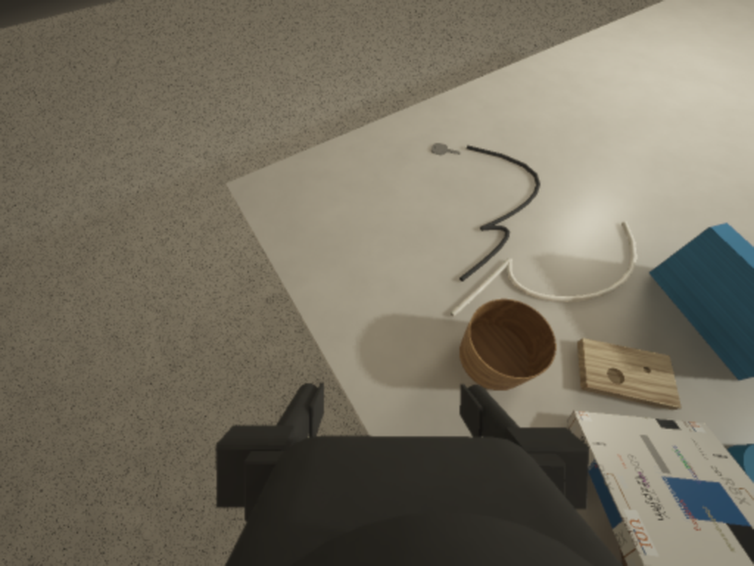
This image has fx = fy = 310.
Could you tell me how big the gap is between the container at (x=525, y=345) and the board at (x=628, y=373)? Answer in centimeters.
Around 4.9cm
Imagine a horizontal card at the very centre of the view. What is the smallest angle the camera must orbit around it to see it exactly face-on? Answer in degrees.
Around 31°
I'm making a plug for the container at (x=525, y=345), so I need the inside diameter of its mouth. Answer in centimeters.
Around 7.4cm
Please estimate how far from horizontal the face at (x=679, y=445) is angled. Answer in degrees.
Around 25°
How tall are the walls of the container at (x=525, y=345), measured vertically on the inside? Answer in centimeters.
Around 5.6cm
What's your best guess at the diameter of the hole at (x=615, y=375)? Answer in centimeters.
Around 1.6cm
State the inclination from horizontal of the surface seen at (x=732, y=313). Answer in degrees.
Around 90°
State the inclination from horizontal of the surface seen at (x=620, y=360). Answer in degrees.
Around 1°
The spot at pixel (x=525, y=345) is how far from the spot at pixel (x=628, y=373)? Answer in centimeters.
Around 9.6cm
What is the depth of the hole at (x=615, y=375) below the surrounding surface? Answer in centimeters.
Around 0.7cm
